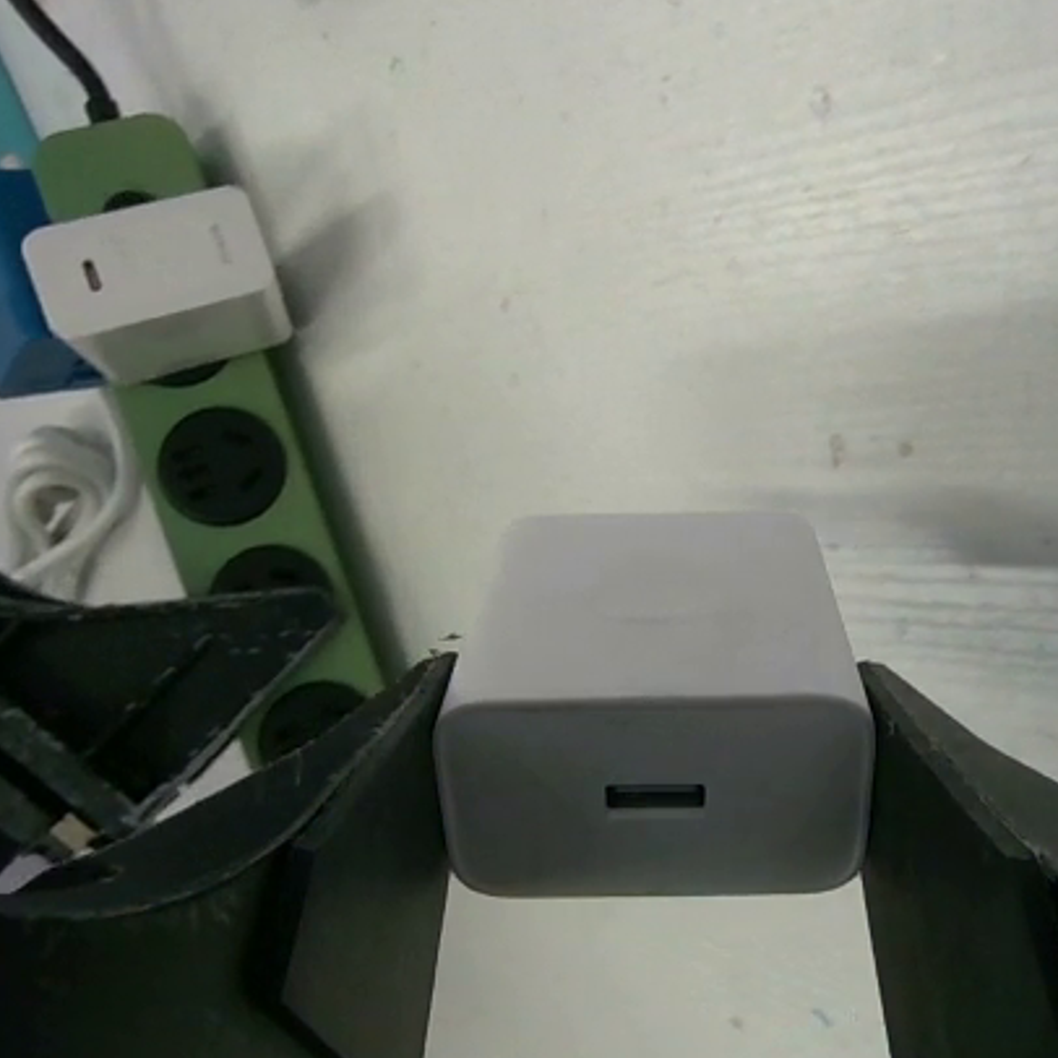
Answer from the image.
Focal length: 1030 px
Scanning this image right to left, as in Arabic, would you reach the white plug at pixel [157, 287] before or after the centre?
after

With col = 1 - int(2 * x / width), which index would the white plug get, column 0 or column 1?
column 1

